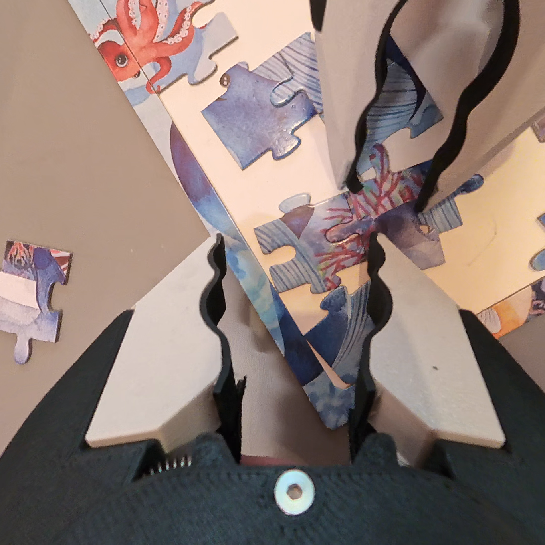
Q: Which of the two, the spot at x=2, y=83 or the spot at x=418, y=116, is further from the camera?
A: spot at x=2, y=83
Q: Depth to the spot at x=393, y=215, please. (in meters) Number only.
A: 0.148
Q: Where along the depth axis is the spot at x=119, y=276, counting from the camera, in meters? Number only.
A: 0.170
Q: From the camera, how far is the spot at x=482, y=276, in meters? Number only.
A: 0.146
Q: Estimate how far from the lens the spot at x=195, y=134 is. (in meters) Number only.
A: 0.159
